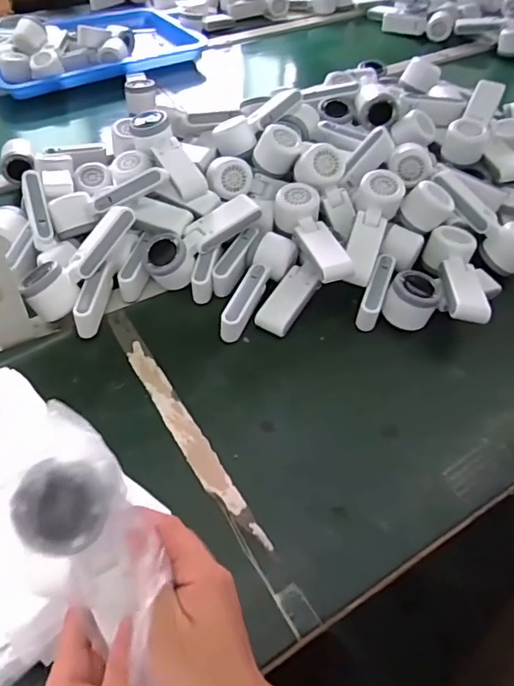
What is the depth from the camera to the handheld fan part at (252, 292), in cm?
67.2
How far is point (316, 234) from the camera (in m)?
0.651
